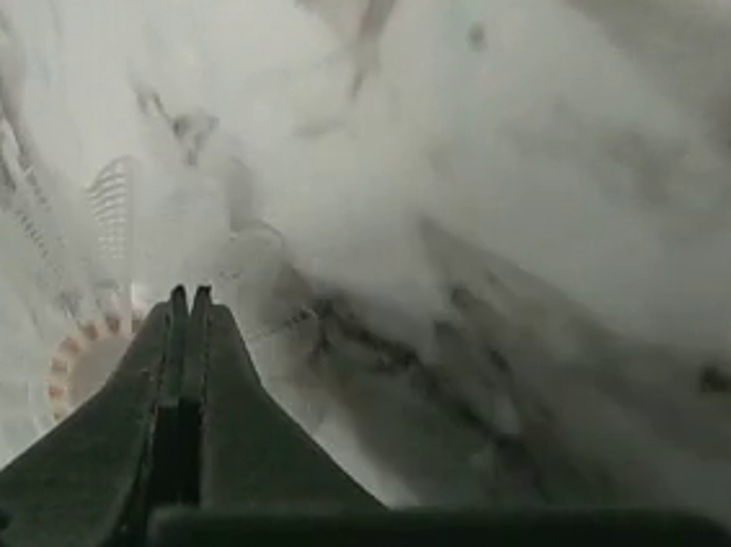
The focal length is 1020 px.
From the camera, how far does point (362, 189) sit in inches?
4.70

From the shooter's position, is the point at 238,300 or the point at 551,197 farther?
the point at 238,300

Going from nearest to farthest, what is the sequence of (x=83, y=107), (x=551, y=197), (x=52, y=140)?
(x=551, y=197), (x=83, y=107), (x=52, y=140)

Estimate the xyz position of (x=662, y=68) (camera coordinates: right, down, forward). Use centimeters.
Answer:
(2.1, -1.5, 7.6)

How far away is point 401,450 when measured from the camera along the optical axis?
134 millimetres

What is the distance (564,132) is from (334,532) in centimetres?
5.9

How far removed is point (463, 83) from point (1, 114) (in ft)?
0.759

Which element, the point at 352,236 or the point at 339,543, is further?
the point at 352,236

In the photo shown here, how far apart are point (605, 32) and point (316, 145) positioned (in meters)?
0.053

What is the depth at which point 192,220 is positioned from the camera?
0.549 feet

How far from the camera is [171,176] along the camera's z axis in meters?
0.176

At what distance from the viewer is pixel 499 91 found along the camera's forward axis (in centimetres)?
9.2

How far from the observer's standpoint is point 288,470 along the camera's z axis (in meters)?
0.085

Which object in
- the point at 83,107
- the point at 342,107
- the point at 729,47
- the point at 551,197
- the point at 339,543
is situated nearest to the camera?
the point at 339,543

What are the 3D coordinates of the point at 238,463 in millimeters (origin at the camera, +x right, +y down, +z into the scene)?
(-11, 16, 86)

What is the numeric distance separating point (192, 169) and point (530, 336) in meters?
0.082

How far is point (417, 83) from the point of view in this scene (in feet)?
0.336

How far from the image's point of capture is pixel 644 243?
0.274ft

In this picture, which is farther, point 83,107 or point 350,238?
point 83,107

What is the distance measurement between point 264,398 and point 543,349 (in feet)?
0.091

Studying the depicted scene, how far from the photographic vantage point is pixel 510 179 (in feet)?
0.313

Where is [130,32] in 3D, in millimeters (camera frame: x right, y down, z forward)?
(-41, -42, 170)

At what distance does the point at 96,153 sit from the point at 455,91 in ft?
0.437
